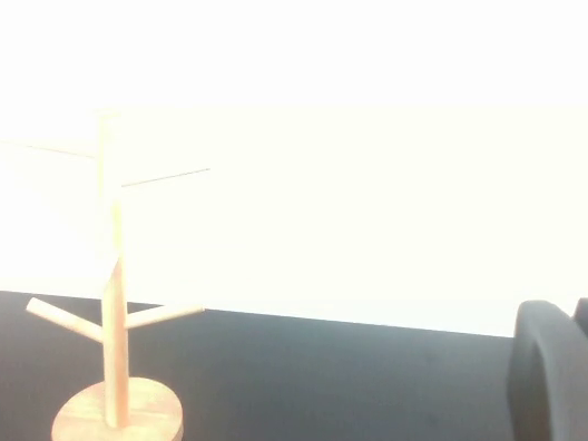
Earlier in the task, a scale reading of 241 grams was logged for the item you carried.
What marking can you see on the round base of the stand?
The round base shows a faint wood grain.
Does the point at x=174, y=438 or the point at x=276, y=310 sit farther from the camera?
The point at x=276, y=310, I'd say.
Can you tell me which is farther away, the wooden stand at x=114, y=378 or the point at x=422, y=380?
The point at x=422, y=380, it's more distant.
What's the camera depth reading for the point at x=28, y=21, in cm?
Its depth is about 75.0 centimeters.
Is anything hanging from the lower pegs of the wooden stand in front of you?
No, the lower pegs are bare.
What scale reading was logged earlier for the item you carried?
The logged scale reading was 241 grams.
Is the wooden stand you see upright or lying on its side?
Upright
